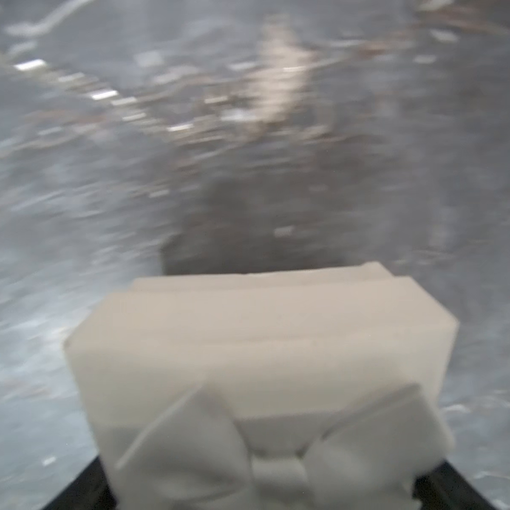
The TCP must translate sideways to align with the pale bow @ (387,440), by 1.9 cm right.
